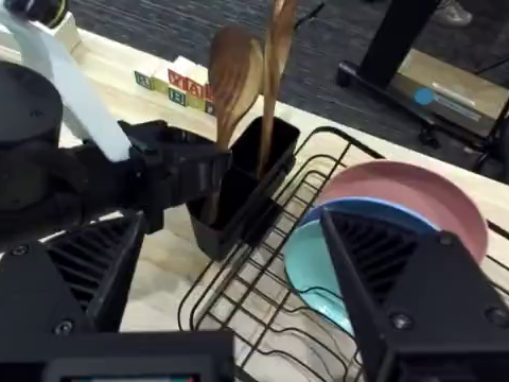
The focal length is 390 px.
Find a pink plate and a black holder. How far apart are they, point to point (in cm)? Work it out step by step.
Pink plate: pixel (397, 181), depth ≈ 42.3 cm
Black holder: pixel (241, 216), depth ≈ 39.4 cm
Gap across the image ≈ 17.5 cm
Depth gap = 42.3 - 39.4 = 2.9 cm
Straight-line distance = √(gap across the image² + depth gap²) = √(17.5² + 2.9²) = 17.7 cm
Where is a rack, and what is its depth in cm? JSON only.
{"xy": [295, 348], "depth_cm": 44.6}
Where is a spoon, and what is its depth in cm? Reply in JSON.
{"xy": [281, 25], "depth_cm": 39.1}
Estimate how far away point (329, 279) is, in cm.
44.8
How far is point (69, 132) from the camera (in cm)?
56.0
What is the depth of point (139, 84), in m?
0.613
